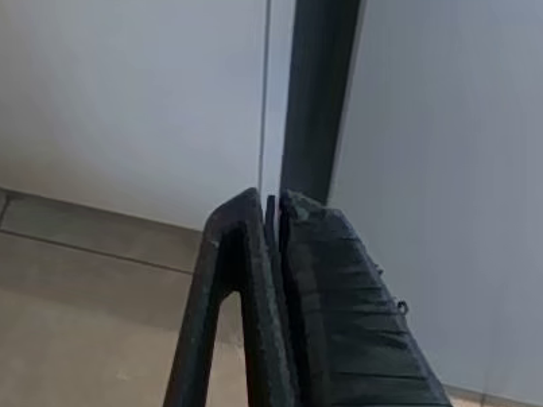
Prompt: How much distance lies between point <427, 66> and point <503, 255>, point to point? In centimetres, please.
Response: 20.5

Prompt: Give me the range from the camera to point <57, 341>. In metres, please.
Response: 0.909

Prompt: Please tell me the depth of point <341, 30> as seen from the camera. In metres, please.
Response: 0.497

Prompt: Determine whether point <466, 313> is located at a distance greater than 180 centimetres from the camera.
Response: No

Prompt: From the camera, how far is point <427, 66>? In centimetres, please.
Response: 49.4

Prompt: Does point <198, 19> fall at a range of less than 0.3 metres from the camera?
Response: No

